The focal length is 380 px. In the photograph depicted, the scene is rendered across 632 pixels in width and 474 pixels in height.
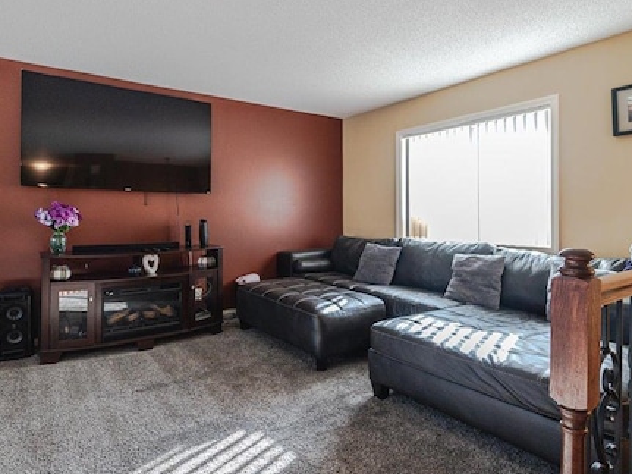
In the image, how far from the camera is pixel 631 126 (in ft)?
9.76

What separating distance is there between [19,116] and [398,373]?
3532mm

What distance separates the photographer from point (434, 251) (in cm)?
387

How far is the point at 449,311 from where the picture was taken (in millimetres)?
2916

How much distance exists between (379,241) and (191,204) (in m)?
2.11

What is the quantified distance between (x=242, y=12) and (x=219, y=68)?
991 mm

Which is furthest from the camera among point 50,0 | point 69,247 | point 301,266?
point 301,266

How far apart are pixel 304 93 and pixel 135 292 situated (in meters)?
2.65

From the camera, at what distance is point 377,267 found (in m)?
4.04

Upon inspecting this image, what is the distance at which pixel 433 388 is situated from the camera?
2.25 m

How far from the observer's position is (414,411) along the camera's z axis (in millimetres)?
2400

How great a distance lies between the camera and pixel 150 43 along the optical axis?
2707mm

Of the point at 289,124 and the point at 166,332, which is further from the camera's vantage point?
the point at 289,124

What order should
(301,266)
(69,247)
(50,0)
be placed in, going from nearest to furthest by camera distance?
1. (50,0)
2. (69,247)
3. (301,266)

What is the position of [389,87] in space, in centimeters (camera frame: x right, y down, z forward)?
(73, -155, 397)

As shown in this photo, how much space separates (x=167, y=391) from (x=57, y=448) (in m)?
0.73

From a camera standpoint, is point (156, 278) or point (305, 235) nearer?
point (156, 278)

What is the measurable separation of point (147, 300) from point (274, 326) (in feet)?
3.76

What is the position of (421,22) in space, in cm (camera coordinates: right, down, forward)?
(70, -147, 262)

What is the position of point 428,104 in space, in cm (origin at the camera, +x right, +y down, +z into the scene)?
(120, -145, 425)

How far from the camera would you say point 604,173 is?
3.14 m

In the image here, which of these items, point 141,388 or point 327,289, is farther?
point 327,289

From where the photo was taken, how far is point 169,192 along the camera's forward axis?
3780 mm
